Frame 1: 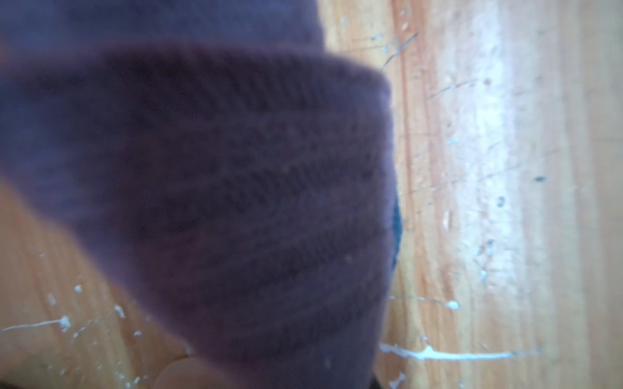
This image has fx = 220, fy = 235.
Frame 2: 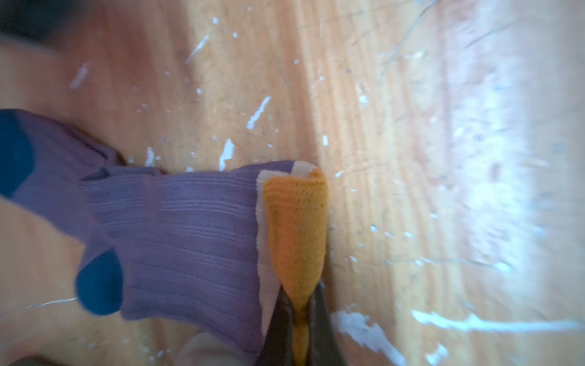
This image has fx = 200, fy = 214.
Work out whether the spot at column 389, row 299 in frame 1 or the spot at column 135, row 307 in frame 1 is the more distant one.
the spot at column 135, row 307 in frame 1
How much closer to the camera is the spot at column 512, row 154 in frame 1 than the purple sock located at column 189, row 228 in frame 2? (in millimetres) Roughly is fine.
53 millimetres
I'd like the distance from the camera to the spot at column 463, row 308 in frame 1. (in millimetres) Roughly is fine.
87 millimetres
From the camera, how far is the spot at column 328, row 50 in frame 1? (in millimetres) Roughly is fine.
85 millimetres
